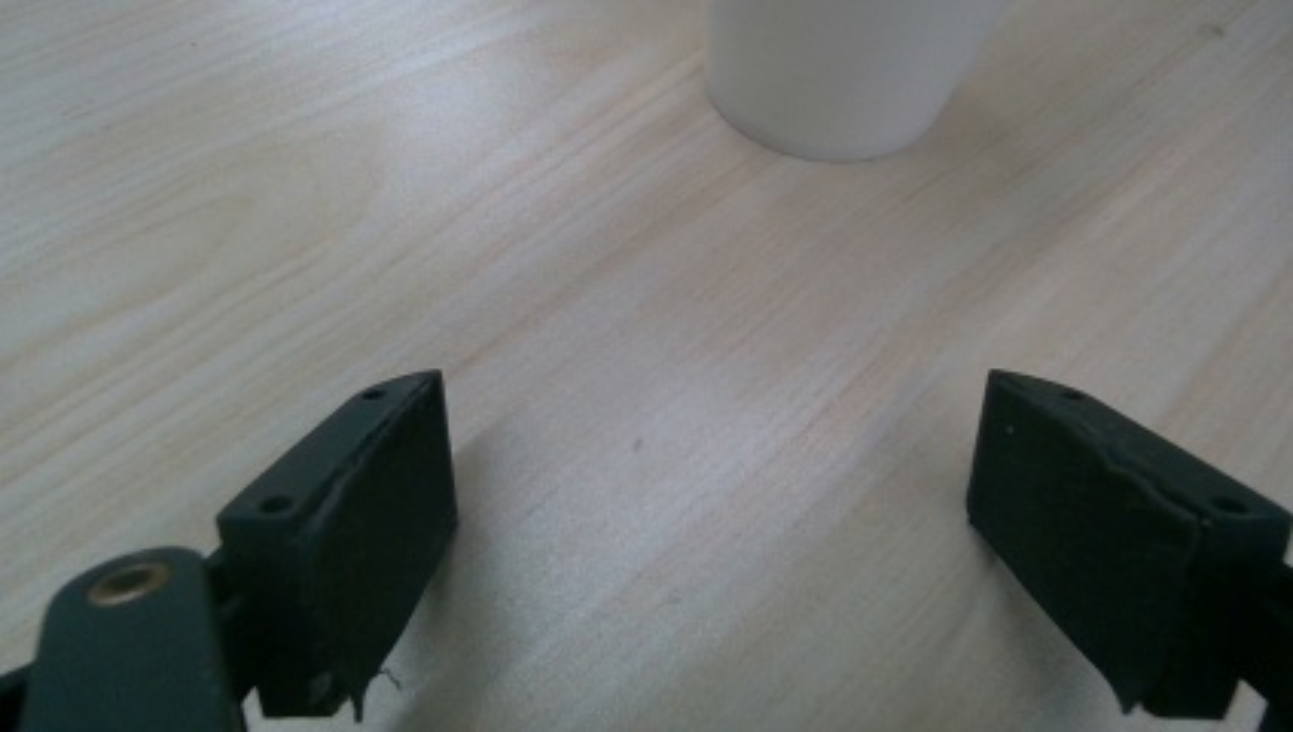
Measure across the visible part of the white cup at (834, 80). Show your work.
Physical span: about 5.1 cm
Edge pixels: (709, 80), (956, 80)
Span in pixels = 956 - 709 = 247 px
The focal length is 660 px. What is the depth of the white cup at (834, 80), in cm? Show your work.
Depth = focal length * physical span / span in pixels = 660 * 5.1 / 247 = 13.6 cm
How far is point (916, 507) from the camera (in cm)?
10.4
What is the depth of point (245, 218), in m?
0.135
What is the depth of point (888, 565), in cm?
9.9
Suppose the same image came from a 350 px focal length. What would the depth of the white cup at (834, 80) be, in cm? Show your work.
Depth = focal length * physical span / span in pixels = 350 * 5.1 / 247 = 7.2 cm
